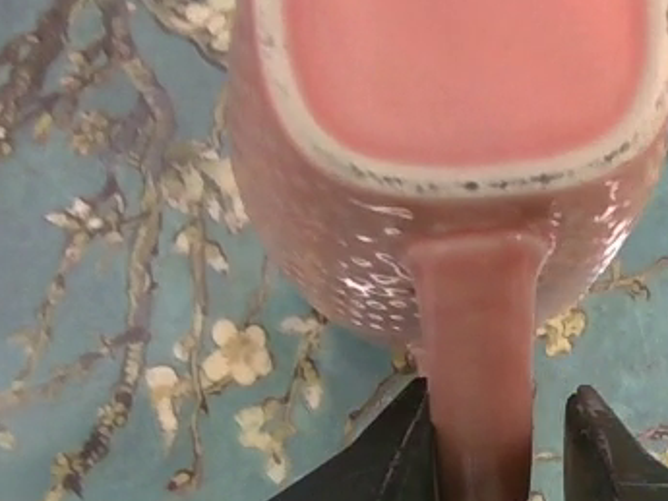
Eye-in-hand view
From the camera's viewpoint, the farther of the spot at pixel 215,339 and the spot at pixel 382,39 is the spot at pixel 215,339.
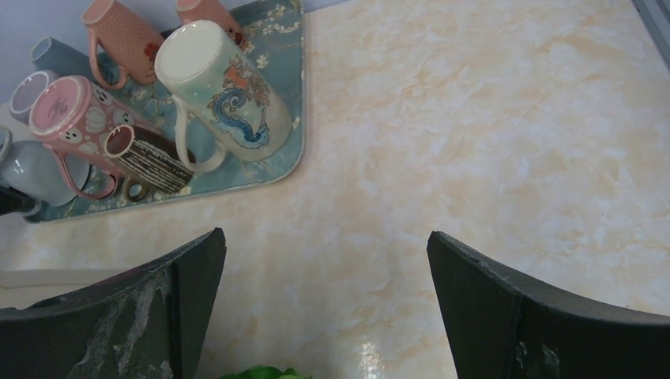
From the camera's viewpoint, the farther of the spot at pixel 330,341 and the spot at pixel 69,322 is the spot at pixel 330,341.
